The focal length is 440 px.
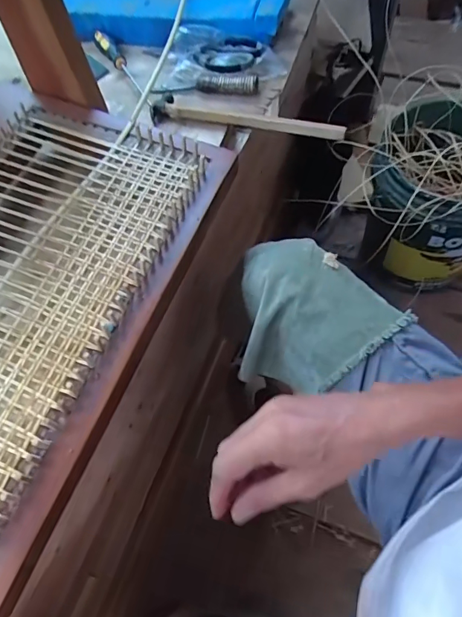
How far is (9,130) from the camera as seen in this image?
53.5 cm

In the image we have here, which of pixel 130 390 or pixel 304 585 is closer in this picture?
pixel 130 390

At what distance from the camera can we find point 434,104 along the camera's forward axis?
0.93 meters

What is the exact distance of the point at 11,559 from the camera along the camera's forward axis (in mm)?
330

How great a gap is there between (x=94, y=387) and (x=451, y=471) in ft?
1.13

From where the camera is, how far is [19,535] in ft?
1.11

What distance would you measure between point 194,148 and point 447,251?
64.9cm

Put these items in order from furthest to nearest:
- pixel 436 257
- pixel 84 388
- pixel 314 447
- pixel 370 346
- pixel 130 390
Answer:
pixel 436 257, pixel 130 390, pixel 370 346, pixel 84 388, pixel 314 447

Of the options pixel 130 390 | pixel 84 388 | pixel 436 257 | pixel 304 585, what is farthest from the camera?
pixel 436 257

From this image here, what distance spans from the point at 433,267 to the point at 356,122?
639 millimetres

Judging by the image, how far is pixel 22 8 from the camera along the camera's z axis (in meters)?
0.48

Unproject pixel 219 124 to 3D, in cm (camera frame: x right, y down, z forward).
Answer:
(-1.6, -25.5, 60.7)

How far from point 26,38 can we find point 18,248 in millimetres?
258

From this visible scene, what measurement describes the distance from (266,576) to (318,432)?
0.61 m

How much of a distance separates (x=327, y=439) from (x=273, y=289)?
0.23 metres

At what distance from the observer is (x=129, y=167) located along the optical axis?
1.697ft

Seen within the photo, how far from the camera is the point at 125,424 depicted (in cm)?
51.9

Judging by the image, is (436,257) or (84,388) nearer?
(84,388)

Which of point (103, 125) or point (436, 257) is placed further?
point (436, 257)

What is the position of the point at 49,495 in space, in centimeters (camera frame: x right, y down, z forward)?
(-14.4, 14.8, 34.7)

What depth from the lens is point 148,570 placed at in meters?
0.74

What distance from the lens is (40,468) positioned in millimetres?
364

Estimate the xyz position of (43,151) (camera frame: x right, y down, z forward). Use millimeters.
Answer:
(-226, -189, 529)
